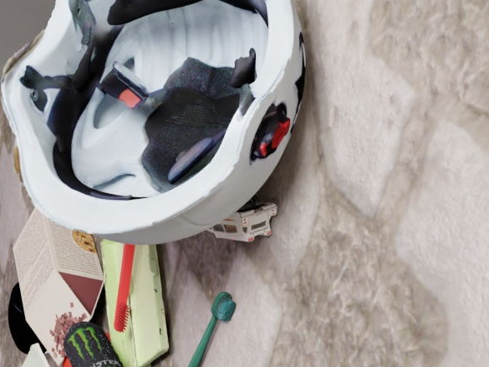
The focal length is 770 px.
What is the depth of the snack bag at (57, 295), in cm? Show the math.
Edges: (55, 224), (56, 363)
Real size ≈ 18.2 cm
Size in pixels = √((56 − 55)² + (363 − 224)²) = 139 px
Depth = focal length × real size / size in pixels = 770 × 18.2 / 139 = 100.8 cm
